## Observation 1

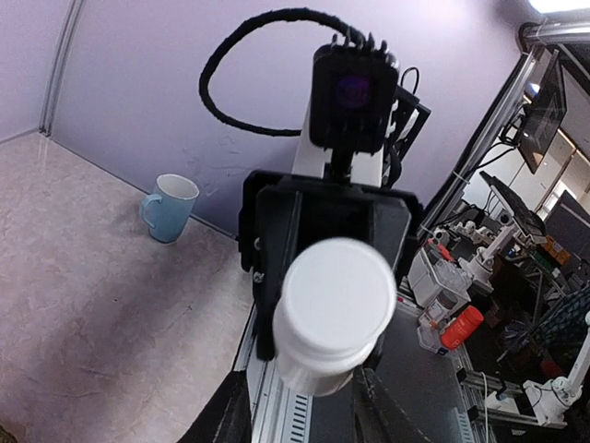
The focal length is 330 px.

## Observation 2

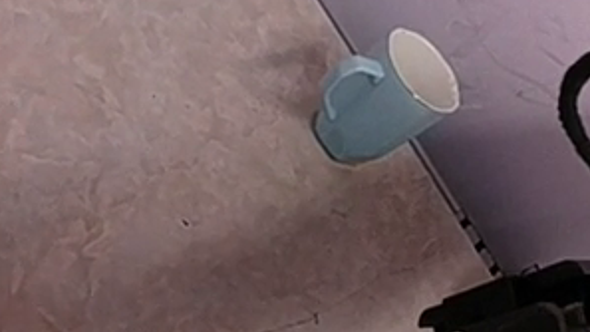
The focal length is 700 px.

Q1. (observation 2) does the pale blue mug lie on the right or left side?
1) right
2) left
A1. 1

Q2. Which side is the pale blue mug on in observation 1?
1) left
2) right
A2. 1

